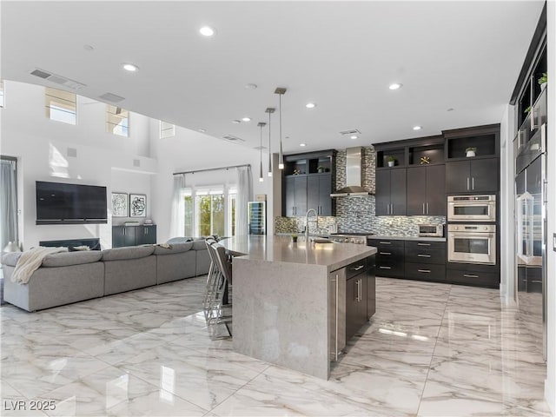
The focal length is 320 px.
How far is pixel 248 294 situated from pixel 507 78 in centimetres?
370

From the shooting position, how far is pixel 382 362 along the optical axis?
2766mm

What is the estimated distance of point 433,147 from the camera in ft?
21.7

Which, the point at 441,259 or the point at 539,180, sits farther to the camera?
the point at 441,259

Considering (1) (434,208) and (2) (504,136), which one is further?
(1) (434,208)

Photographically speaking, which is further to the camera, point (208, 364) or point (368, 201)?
point (368, 201)

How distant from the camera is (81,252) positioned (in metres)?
4.55

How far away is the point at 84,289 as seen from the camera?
4.53m

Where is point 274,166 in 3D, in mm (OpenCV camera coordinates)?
(-76, -1050, 8000)

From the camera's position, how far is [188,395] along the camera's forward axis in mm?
2246

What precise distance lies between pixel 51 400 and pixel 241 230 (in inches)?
262

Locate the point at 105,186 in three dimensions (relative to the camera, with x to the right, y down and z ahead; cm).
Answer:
(-482, -62, 896)

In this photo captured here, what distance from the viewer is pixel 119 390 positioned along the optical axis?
2311mm

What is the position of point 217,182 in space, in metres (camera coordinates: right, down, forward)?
(-1.77, -0.78, 9.41)

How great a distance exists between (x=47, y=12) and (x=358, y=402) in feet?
12.0

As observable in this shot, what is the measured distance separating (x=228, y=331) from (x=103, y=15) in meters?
3.11

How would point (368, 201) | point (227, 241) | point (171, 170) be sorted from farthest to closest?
point (171, 170) → point (368, 201) → point (227, 241)

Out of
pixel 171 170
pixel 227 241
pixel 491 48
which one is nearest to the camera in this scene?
pixel 491 48

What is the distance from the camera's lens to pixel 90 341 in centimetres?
318

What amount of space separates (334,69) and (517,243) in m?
2.94

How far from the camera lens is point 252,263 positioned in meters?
2.86

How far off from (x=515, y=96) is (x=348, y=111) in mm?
2085

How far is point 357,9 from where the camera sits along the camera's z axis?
240 cm
